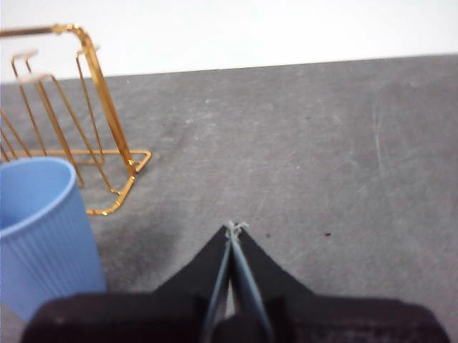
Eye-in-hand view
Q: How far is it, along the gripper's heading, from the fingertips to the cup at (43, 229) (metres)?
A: Roughly 0.046 m ahead of the tips.
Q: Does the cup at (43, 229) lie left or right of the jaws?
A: Looks like left.
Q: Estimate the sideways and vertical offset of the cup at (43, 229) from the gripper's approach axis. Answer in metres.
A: It's 0.109 m to the left and 0.026 m down.
